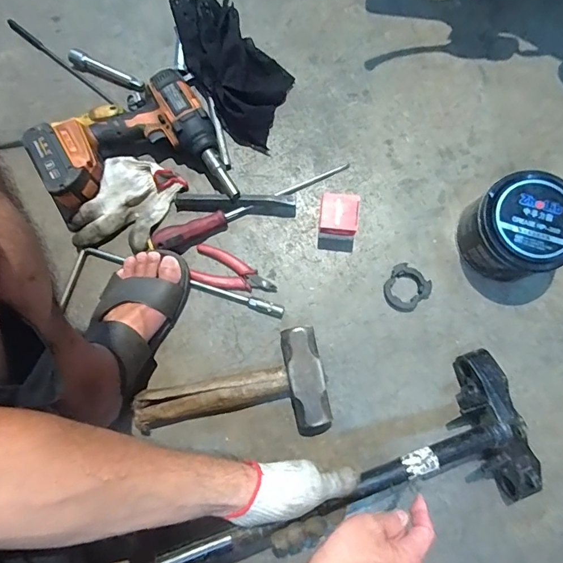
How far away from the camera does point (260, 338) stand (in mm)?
605

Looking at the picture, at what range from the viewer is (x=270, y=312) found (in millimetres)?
604

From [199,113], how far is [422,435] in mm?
536

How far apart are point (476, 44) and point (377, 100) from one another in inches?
7.31

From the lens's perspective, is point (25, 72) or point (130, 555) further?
point (25, 72)

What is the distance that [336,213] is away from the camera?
1.888ft

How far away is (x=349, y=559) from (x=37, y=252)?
0.356 meters

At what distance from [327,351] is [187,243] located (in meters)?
0.249

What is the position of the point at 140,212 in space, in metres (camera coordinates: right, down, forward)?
(-0.208, -0.102, 0.635)

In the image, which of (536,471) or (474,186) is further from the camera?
(474,186)

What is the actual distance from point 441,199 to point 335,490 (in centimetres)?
42.6

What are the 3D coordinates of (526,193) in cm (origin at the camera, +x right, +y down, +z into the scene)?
(30.3, -10.9, 53.7)

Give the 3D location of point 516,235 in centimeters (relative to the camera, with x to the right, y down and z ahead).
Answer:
(28.9, -5.7, 53.3)

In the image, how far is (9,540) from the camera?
0.286 meters

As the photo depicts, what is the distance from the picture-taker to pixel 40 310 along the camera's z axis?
1.071 ft

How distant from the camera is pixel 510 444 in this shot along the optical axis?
0.510m

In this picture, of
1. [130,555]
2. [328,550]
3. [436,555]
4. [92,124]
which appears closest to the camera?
[328,550]

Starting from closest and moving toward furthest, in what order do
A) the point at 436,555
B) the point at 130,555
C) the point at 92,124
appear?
the point at 130,555 → the point at 436,555 → the point at 92,124

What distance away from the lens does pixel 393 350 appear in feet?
1.967

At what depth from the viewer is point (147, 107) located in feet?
2.055

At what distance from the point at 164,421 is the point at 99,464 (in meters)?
0.261

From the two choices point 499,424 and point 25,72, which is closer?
point 499,424

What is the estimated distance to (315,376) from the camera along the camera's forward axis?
0.549 metres
